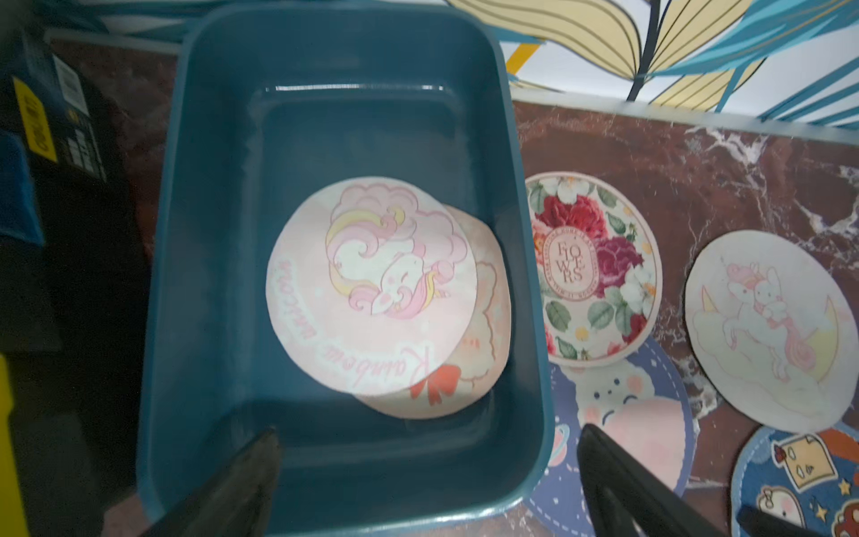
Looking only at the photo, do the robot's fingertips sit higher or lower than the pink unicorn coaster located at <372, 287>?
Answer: lower
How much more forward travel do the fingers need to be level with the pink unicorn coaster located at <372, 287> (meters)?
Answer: 0.163 m
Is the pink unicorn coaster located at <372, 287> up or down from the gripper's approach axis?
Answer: down
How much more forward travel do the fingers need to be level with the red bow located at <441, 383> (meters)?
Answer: 0.122 m
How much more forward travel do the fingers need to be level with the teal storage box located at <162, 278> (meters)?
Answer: 0.105 m
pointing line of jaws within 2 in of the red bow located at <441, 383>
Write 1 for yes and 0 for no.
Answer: 0
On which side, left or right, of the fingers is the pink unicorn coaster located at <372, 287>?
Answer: left
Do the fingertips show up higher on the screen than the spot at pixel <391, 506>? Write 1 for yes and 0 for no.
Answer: 1
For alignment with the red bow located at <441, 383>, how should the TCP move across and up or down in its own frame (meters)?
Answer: right: 0.011 m; down: 0.108 m
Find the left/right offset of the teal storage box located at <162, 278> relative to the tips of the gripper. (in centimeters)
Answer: left: 16.9 cm
